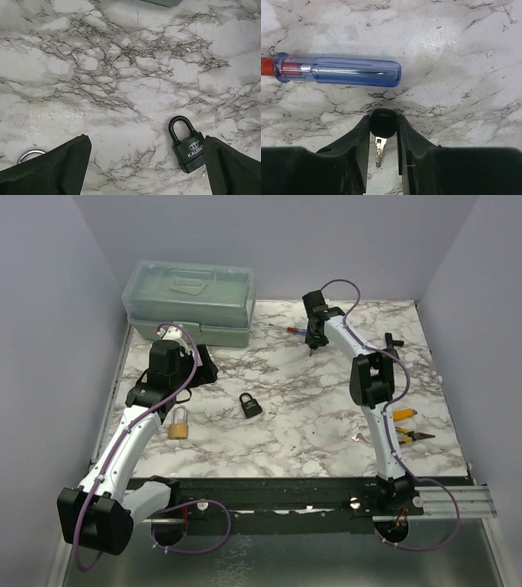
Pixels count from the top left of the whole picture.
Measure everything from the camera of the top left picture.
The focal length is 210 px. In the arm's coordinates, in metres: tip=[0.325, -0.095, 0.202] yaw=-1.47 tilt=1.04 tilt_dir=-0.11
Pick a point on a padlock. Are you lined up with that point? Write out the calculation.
Padlock: at (188, 147)
Where the gripper would land if it went straight down: (111, 142)
Offset right in the image ≈ 0.118 m
Offset up in the image ≈ -0.008 m
Image right, in the arm's axes = (cos(yaw), sin(yaw)) = (cos(-1.47), sin(-1.47)) = (0.101, -0.995)
Image up, in the arm's axes = (-sin(yaw), cos(yaw)) = (0.995, 0.101)
Move = offset right × image right + offset up × image up = 0.118 × (0.101, -0.995) + (-0.008) × (0.995, 0.101) = (0.004, -0.118) m
New position = tip + move = (0.325, -0.095) + (0.004, -0.118) = (0.329, -0.213) m
Length of the move = √(0.004² + (-0.118)²) = 0.118 m
Lined up (within 0.02 m)? 0.118 ≥ 0.02, so no
